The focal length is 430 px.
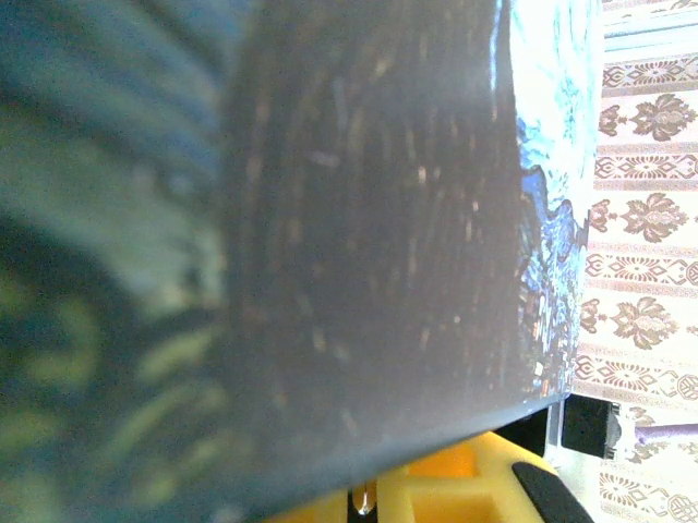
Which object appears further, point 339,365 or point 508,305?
point 508,305

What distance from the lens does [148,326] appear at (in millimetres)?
40

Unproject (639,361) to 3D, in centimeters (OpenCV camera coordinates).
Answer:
(36.9, 12.7, 54.1)

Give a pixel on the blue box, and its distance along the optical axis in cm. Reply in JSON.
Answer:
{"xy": [360, 252], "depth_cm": 5.6}

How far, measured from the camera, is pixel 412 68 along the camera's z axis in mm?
59

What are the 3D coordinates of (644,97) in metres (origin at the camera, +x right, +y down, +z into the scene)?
(0.411, -0.233, 0.593)

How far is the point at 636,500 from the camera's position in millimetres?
515

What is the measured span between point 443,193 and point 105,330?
5.0cm

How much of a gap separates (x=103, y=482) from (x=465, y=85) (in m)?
0.07

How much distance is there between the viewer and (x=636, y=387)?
0.54 m

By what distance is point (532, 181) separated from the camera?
0.09m

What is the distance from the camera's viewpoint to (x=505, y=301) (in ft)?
0.28

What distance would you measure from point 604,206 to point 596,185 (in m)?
0.03

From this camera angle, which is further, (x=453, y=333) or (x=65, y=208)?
(x=453, y=333)

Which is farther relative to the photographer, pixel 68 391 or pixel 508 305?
pixel 508 305

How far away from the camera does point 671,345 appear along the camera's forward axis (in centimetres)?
52.8

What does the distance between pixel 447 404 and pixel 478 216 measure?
0.108ft

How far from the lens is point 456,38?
0.212 feet
